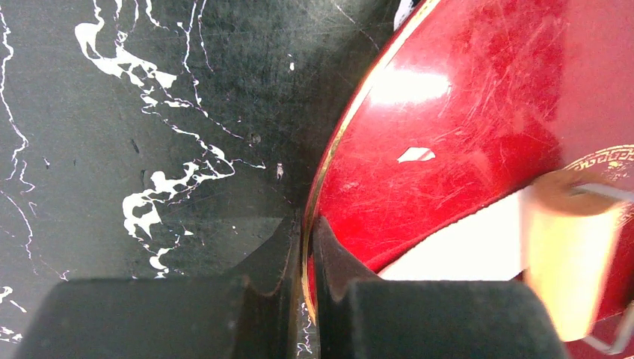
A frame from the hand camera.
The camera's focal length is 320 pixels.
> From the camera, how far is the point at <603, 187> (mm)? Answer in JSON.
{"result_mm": 141}
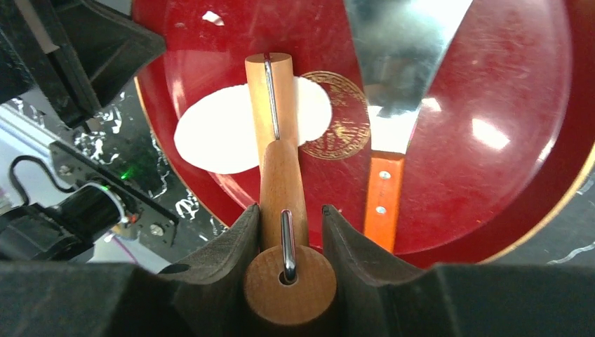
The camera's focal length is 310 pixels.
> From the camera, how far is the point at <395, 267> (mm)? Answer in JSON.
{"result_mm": 74}
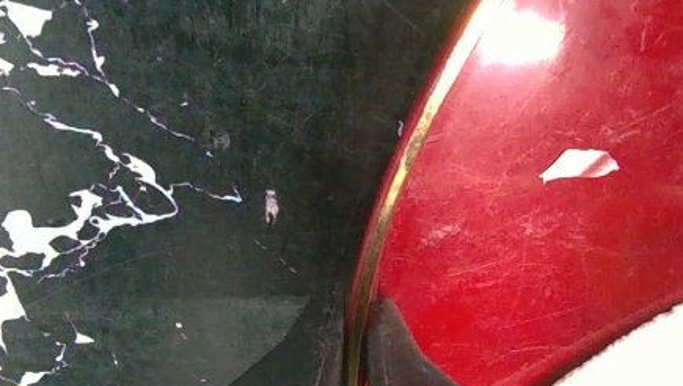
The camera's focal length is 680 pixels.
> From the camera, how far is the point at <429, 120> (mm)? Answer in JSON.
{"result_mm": 118}
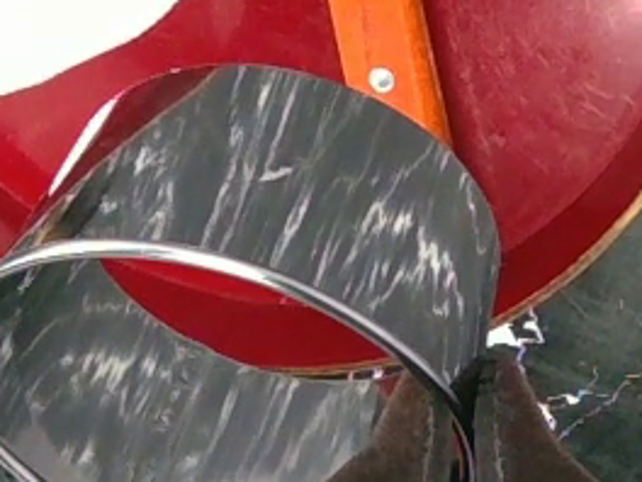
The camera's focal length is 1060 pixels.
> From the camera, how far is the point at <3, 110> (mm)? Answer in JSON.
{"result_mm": 354}
